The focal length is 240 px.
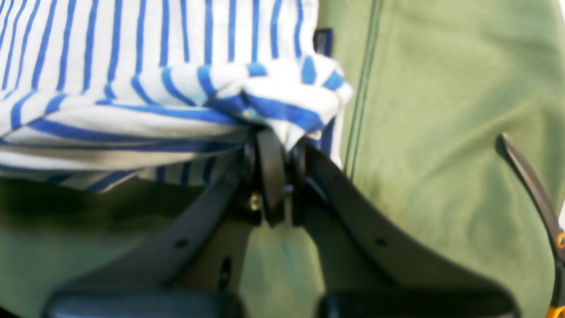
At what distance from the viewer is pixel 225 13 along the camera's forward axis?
0.519 feet

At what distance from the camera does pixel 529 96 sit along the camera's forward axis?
0.579ft

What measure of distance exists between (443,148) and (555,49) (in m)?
0.115

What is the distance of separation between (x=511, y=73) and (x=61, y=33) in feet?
1.027

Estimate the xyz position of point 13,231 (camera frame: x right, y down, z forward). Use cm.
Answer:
(-17.9, 4.8, 15.7)

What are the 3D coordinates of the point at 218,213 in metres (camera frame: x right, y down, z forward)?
(-0.018, 0.015, 0.068)

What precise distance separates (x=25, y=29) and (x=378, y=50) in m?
0.236

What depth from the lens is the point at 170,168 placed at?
0.148 meters

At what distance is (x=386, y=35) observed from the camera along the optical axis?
0.179m

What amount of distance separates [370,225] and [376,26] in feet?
0.559

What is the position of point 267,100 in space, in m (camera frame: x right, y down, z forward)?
(-0.007, -0.027, 0.109)

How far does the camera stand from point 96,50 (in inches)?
5.93

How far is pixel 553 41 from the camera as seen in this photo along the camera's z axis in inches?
6.97

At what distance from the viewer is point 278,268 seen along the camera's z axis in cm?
16.6

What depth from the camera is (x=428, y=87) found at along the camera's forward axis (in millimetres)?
177

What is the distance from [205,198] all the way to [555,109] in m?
0.250

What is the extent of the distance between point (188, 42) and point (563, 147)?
0.273 m

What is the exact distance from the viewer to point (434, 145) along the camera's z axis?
0.174 metres
